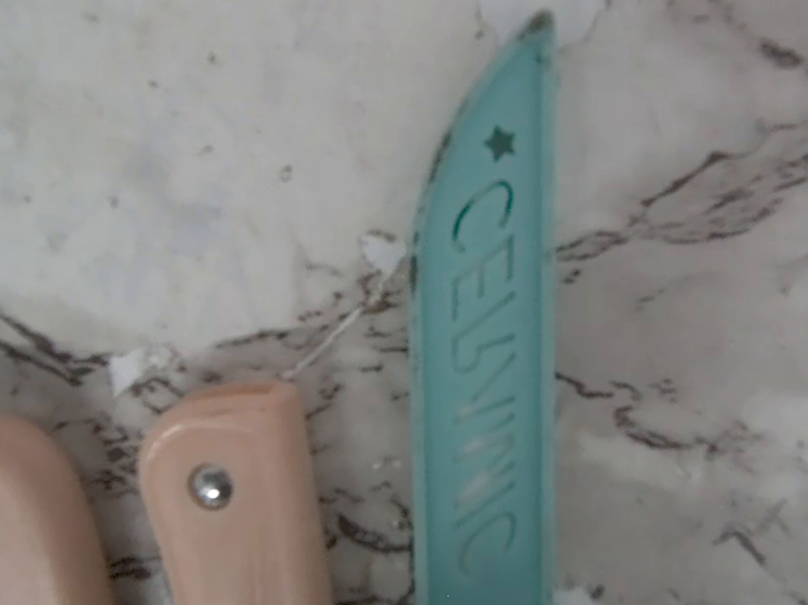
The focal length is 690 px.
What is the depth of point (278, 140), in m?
0.092
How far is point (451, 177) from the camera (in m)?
0.087
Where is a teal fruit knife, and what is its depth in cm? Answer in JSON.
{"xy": [481, 274], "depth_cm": 8.7}
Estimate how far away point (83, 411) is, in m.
0.096
